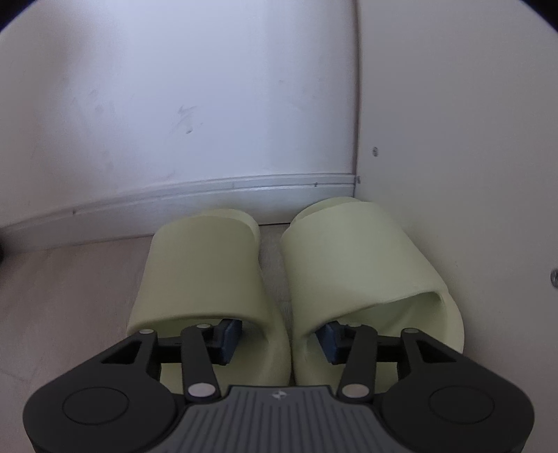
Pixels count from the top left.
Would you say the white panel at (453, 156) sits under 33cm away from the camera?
Yes

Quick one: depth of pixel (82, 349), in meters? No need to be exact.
It's about 0.14m away.

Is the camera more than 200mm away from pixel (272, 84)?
Yes

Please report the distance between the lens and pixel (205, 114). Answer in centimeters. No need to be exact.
27cm.

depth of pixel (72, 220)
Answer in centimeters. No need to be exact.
I'd estimate 30cm.

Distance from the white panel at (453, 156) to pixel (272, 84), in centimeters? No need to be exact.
Roughly 22cm.

